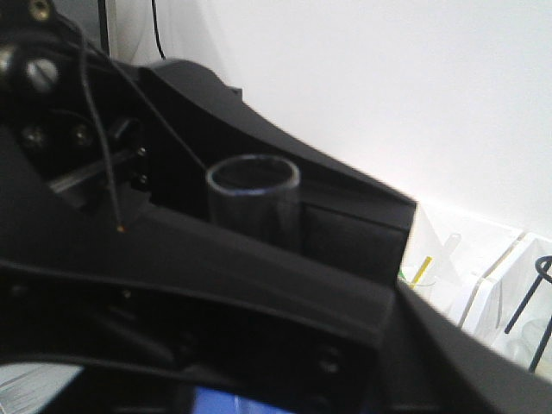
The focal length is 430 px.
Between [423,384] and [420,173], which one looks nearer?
[423,384]

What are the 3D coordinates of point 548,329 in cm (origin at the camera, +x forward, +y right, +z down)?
(42.5, 27.2, 13.6)

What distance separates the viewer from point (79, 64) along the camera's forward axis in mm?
98

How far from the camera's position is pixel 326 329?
0.064m

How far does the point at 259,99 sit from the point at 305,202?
30.71 inches

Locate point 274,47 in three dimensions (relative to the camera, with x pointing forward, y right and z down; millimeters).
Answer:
(798, 2, -271)

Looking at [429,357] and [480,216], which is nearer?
[429,357]

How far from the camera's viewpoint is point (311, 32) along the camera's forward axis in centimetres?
73.8

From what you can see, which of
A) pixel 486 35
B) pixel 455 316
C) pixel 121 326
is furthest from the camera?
pixel 486 35

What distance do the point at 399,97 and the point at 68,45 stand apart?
0.617 m

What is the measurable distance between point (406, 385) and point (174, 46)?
3.354ft

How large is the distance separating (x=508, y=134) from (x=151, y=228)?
0.597m

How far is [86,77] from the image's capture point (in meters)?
0.098

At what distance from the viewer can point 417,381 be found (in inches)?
3.03

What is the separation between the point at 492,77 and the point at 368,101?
0.184 m

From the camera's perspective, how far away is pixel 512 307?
0.522 meters

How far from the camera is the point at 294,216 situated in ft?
0.309

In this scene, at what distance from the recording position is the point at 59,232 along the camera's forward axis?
0.069 m

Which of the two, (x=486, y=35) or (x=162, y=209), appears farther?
(x=486, y=35)

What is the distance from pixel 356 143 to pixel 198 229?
0.668 meters

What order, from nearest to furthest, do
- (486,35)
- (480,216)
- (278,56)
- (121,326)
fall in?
(121,326) → (486,35) → (480,216) → (278,56)

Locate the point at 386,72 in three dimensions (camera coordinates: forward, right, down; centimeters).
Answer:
(66.0, 17.5, -18.6)

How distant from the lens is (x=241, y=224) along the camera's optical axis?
90 millimetres
